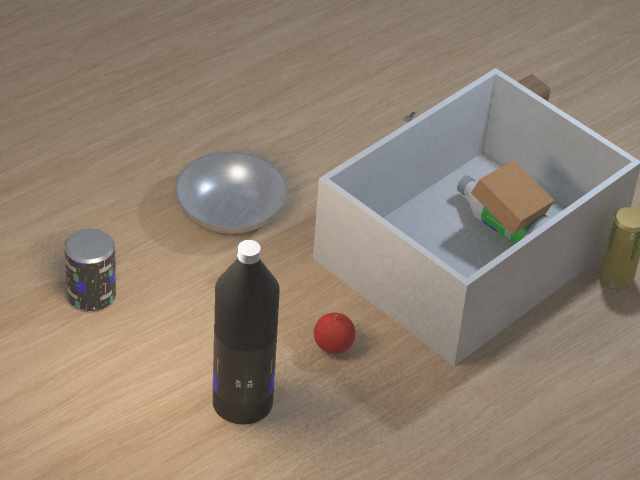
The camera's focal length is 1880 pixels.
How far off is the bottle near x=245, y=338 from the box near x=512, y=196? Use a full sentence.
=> The distance of the box near x=512, y=196 from the bottle near x=245, y=338 is about 56 centimeters.
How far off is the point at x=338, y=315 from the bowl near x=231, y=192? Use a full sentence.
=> The distance of the bowl near x=231, y=192 from the point at x=338, y=315 is about 36 centimeters.
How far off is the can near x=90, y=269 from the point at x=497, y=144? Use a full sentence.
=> The distance of the point at x=497, y=144 from the can near x=90, y=269 is about 74 centimeters.
